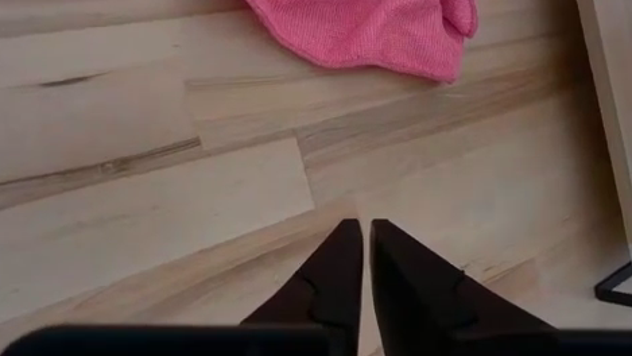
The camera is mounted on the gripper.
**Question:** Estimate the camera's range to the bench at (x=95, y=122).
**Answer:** 0.196m

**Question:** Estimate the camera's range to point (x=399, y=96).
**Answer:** 0.274m

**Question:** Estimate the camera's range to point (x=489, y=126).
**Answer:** 0.310m

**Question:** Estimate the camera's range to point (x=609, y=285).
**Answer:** 0.366m

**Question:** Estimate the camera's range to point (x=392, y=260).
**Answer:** 0.081m

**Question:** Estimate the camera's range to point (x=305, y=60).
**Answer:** 0.245m

